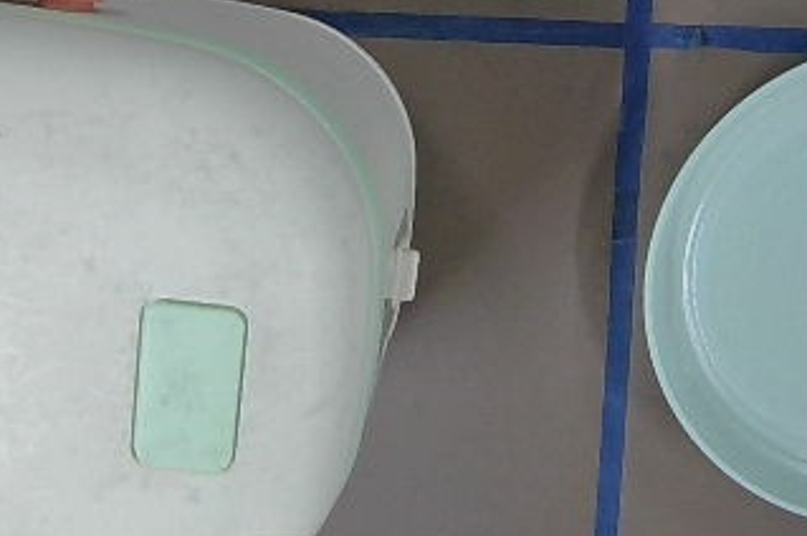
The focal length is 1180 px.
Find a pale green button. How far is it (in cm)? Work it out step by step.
Location: (190, 345)
Edge pixels: (138, 381), (238, 391)
Span in the image = sqrt((238 - 138)^2 + (391 - 381)^2) = 100 px
True span: about 2.5 cm
Depth = focal length * true span / span in the image = 1180 * 2.5 / 100 = 29.5 cm
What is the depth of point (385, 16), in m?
0.470
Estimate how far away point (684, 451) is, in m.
0.505
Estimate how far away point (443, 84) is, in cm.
47.5
